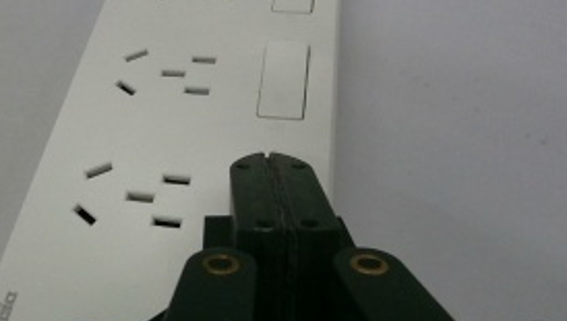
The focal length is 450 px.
I'd like to know which is nearer the camera: the spot at [243, 218] or the white power strip @ [203, 69]. -> spot at [243, 218]
Which is nearer in depth, the spot at [50, 85] or the spot at [83, 295]? -> spot at [83, 295]
Which object lies further away from the lens, the spot at [174, 102] or the spot at [116, 257]? -> spot at [174, 102]
